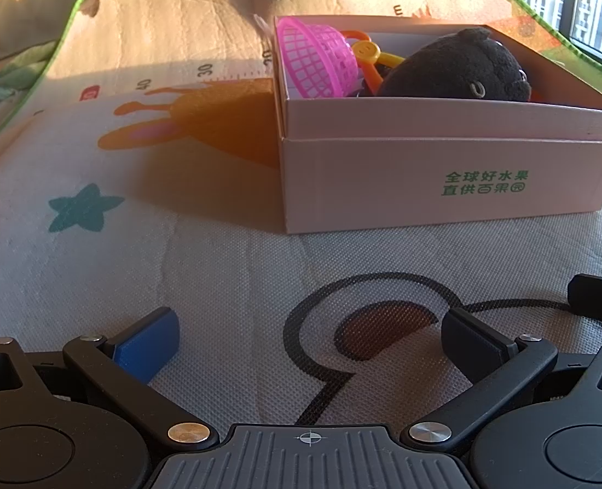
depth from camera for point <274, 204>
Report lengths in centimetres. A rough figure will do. 22
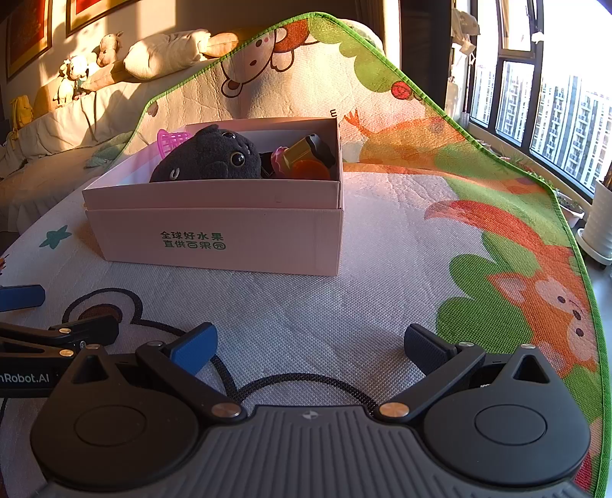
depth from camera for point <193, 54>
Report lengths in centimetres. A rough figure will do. 85
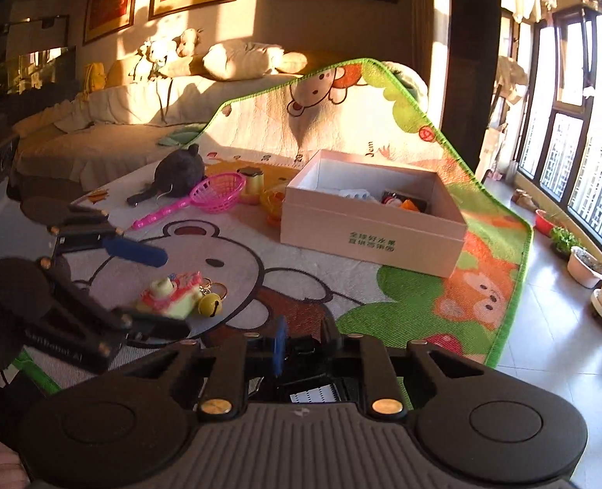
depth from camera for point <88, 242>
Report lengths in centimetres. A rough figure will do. 17
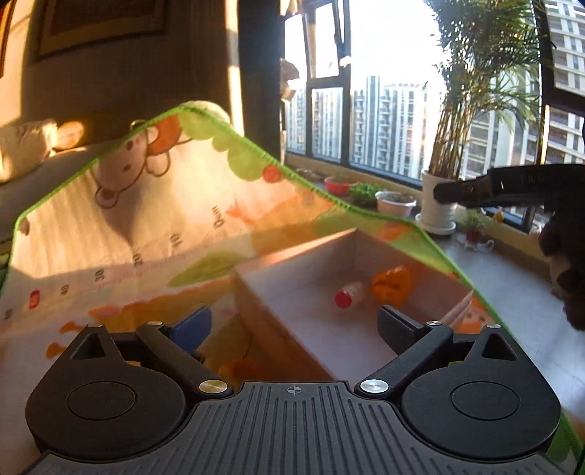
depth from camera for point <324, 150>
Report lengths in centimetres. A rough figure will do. 320
